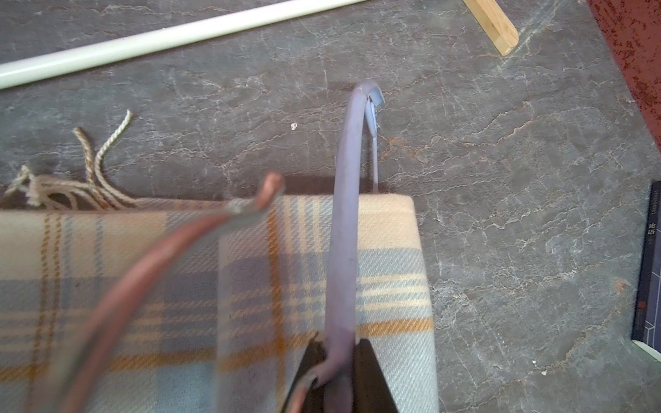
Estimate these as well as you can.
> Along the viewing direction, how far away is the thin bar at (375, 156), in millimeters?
243
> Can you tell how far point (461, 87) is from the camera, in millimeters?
288
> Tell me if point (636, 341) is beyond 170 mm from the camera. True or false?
true
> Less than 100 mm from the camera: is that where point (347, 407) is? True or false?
true
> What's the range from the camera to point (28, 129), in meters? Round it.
0.20
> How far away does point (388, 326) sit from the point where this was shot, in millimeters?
166
